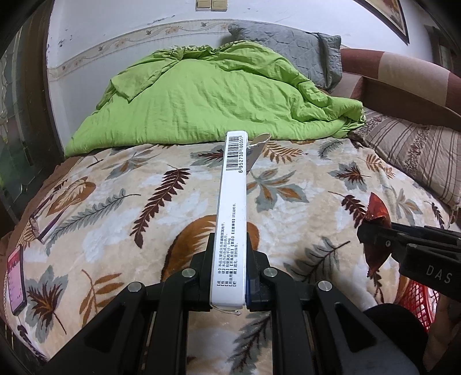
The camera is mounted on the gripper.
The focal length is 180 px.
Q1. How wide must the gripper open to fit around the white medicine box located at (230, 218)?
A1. The true width of the white medicine box located at (230, 218) is 14 millimetres.

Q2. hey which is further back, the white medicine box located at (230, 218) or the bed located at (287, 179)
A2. Depth comparison of the white medicine box located at (230, 218) and the bed located at (287, 179): the farther is the bed.

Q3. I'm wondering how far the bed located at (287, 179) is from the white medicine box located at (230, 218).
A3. Between the white medicine box located at (230, 218) and the bed located at (287, 179), the distance is 321 millimetres.

